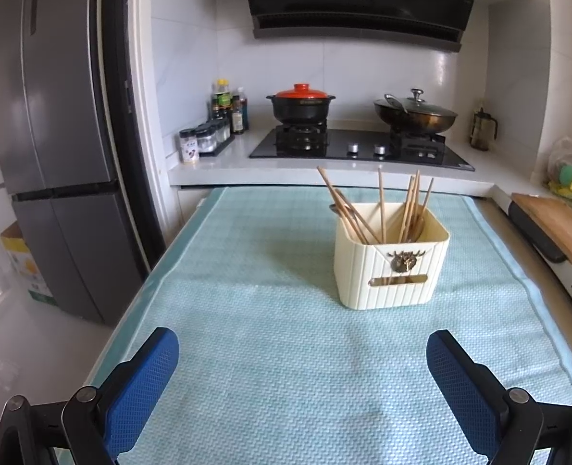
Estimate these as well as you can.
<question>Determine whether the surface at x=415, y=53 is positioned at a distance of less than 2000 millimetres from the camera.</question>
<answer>Yes</answer>
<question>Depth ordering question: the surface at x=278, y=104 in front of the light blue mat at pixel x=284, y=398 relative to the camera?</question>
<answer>No</answer>
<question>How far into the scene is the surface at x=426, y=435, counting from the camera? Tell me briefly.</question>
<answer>The surface at x=426, y=435 sits about 265 millimetres away.</answer>
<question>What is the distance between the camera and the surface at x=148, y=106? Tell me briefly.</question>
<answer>Roughly 740 millimetres.</answer>
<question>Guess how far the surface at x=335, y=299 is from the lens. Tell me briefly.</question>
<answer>483 millimetres from the camera.</answer>
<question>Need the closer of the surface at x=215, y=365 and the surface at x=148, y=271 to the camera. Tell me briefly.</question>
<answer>the surface at x=215, y=365</answer>
